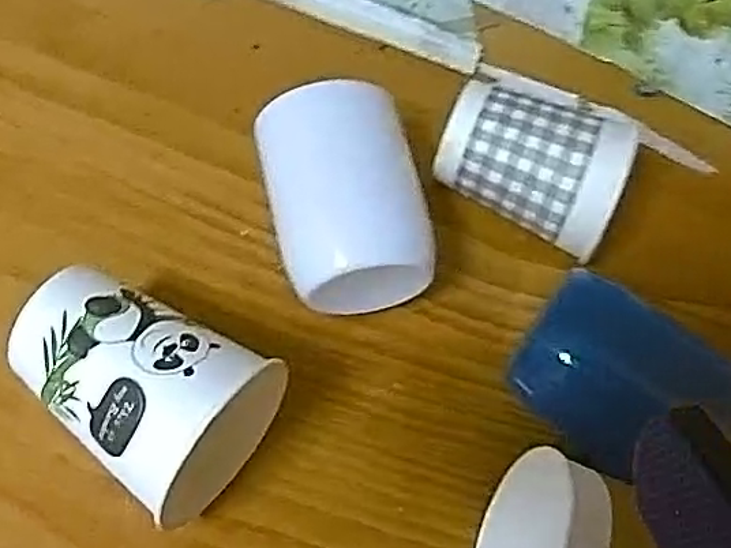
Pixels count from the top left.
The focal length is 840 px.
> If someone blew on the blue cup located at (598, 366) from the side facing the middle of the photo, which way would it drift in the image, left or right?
right
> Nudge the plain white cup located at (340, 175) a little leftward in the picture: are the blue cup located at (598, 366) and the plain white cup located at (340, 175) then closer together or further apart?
further apart
